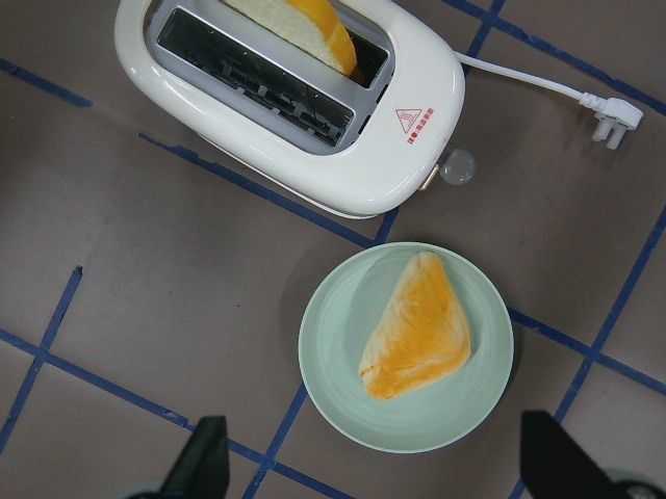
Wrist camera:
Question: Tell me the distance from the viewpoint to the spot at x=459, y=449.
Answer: It's 18.6 in away.

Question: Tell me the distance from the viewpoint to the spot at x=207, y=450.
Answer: It's 4.9 in away.

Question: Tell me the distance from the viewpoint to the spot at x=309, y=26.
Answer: It's 10.0 in away.

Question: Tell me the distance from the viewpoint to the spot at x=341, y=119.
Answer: It's 12.9 in away.

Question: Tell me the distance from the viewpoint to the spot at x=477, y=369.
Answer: It's 18.2 in away.

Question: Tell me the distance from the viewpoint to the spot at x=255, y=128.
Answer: It's 11.7 in away.

